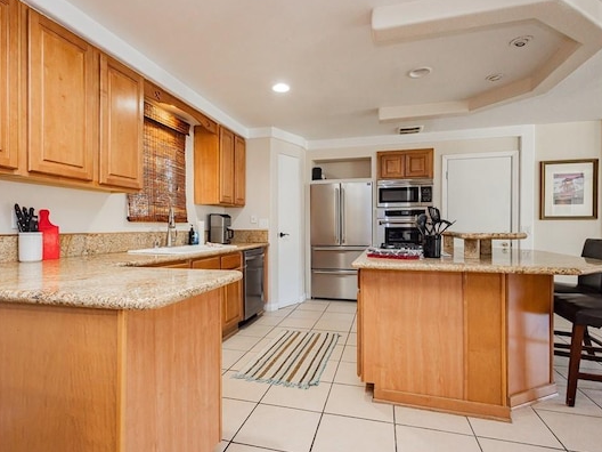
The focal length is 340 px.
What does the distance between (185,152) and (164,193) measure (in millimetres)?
619

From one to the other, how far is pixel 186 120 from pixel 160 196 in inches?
34.1

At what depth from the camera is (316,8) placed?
203cm

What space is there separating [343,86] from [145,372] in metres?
2.87

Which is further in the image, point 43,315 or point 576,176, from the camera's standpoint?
point 576,176

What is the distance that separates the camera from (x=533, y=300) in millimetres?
2119

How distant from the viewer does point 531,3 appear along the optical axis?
187cm

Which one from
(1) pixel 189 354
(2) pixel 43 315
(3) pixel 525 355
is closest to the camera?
(2) pixel 43 315

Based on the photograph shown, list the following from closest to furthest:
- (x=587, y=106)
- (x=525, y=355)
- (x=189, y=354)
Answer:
(x=189, y=354)
(x=525, y=355)
(x=587, y=106)

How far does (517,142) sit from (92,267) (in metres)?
4.97

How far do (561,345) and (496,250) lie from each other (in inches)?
32.6

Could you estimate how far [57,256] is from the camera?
202 centimetres

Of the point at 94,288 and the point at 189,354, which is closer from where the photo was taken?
the point at 94,288

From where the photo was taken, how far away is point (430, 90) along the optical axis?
3.30 m

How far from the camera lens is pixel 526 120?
4305mm

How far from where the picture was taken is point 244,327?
3717mm

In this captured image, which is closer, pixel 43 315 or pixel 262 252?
pixel 43 315

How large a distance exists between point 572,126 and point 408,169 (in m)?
1.97

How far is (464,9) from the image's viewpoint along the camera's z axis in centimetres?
195

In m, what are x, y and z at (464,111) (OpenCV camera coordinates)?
(1.69, -1.19, 3.63)

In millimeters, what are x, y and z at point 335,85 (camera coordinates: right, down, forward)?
(308, -1277, 3117)

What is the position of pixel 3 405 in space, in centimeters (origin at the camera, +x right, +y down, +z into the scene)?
(-93, 56, 101)

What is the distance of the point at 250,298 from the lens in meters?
3.73
